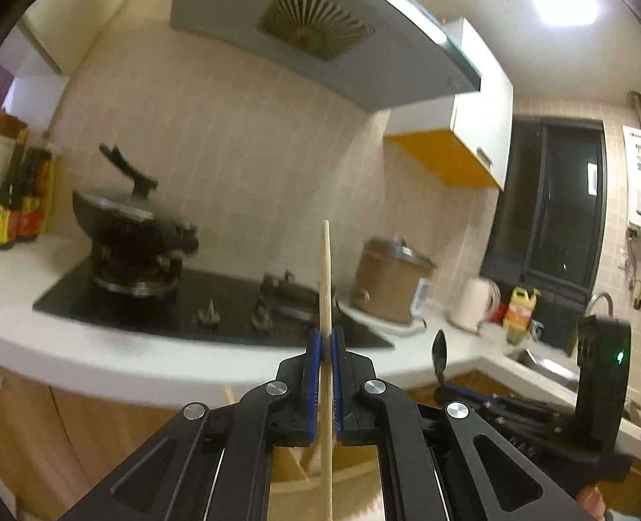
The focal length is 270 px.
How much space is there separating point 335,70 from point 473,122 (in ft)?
1.855

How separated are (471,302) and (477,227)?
0.463 meters

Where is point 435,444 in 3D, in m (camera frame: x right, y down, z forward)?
(0.036, 0.058, 0.064)

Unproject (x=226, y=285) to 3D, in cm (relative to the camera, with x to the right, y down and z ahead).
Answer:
(-25.0, 6.5, 67.0)

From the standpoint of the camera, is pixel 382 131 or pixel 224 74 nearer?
pixel 224 74

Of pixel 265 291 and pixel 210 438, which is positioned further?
pixel 265 291

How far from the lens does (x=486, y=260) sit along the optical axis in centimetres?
137.8

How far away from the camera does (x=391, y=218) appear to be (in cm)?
118.1

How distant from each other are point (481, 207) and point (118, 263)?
1.528m

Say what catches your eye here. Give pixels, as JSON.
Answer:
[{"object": "wooden chopstick", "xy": [326, 279]}]

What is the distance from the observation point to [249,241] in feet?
2.927

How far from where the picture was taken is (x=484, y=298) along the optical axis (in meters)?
0.971

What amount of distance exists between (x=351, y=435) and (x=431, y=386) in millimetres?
663

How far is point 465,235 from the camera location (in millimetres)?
1200

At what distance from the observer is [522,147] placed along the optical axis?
1261 millimetres

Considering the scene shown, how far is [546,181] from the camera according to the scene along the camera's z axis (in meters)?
1.092

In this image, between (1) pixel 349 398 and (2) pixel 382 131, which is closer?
(1) pixel 349 398

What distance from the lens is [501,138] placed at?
3.141 feet
